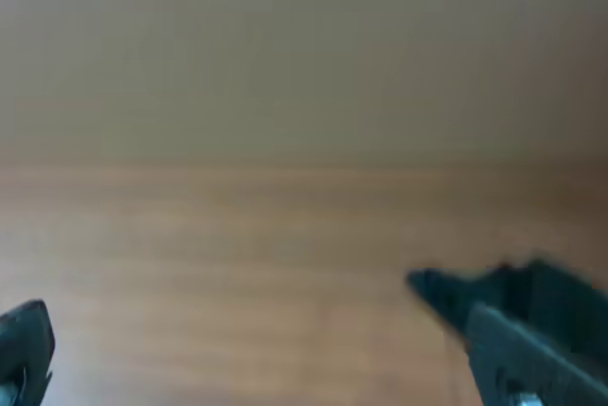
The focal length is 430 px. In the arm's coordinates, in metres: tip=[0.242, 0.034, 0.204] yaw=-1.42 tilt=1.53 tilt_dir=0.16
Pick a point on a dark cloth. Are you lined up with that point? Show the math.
Dark cloth: at (592, 313)
Where the gripper would land if lowered straight down: below the image
Gap right in the image ~ 0.210 m
Gap up in the image ~ 0.151 m
Image right, in the arm's axes = (cos(yaw), sin(yaw)) = (cos(-1.42), sin(-1.42)) = (0.150, -0.989)
Image up, in the arm's axes = (-sin(yaw), cos(yaw)) = (0.989, 0.150)
Move = gap right * image right + gap up * image up = 0.210 * (0.150, -0.989) + 0.151 * (0.989, 0.150) = (0.181, -0.185) m
Goal = tip + move = (0.242, 0.034) + (0.181, -0.185) = (0.423, -0.151) m
Length of the move = sqrt(0.181**2 + (-0.185)**2) = 0.259 m
Lined up (within 0.02 m)? 0.259 >= 0.02, so no
